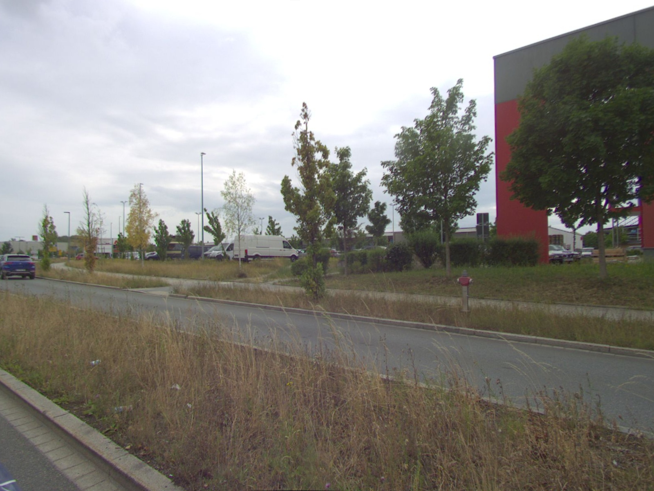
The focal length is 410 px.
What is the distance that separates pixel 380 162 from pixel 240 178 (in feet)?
37.5

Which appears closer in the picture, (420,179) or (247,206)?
(420,179)

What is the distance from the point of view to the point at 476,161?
55.4 ft

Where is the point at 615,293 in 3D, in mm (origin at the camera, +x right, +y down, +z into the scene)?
(8798, 1426, 13182)

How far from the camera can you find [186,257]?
41325mm

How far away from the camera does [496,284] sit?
51.2ft

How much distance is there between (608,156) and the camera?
41.2 feet

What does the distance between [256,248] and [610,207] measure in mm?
26529

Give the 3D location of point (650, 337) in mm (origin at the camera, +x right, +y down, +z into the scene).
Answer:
(5374, 1489, 7231)

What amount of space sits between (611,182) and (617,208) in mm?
1225

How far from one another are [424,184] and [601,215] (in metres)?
5.90

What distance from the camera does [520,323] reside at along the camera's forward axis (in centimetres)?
838

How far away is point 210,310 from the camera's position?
1146 centimetres

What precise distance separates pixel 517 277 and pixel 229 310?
36.7ft

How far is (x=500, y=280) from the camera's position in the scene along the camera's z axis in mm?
16132

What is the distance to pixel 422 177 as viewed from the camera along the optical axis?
626 inches

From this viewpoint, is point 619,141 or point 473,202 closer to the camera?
point 619,141

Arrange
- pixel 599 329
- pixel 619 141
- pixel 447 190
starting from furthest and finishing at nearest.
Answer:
pixel 447 190 → pixel 619 141 → pixel 599 329

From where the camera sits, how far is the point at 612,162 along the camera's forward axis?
41.0ft

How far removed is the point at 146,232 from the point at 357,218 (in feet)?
71.4

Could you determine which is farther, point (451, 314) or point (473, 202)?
point (473, 202)

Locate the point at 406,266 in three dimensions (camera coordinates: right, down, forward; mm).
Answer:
(4330, 1132, 22810)

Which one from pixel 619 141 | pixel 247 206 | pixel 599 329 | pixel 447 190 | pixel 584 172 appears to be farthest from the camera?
pixel 247 206
